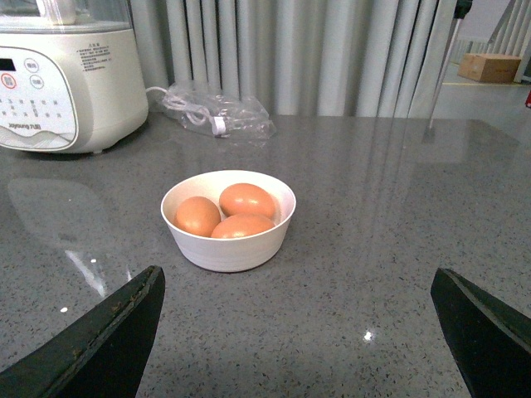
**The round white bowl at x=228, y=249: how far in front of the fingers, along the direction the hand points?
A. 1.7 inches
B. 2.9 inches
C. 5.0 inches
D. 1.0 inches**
C

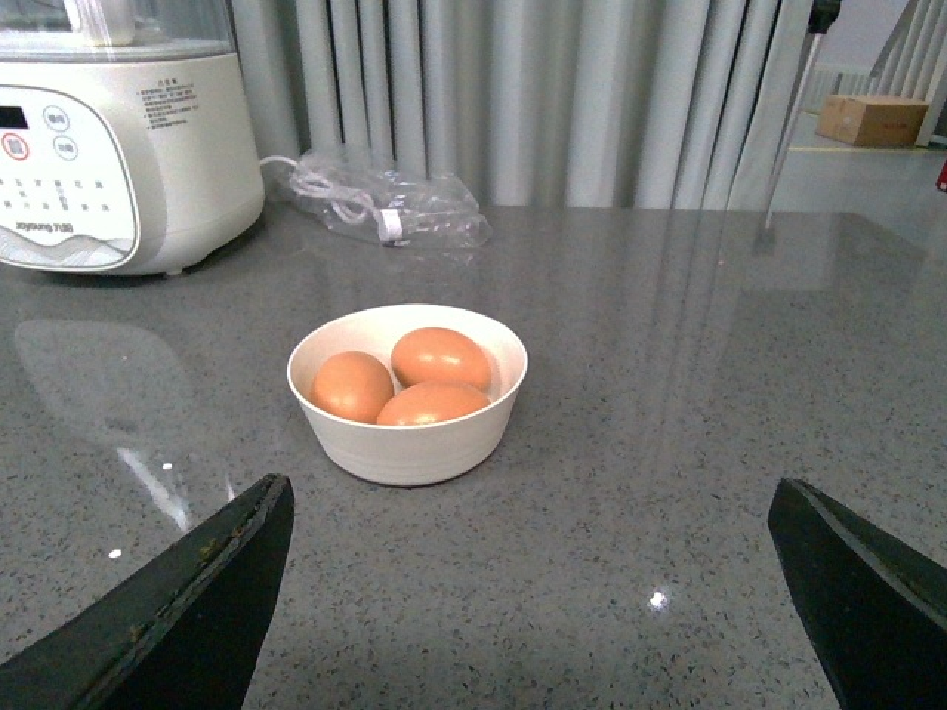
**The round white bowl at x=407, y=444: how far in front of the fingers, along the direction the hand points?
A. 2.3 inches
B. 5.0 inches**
B

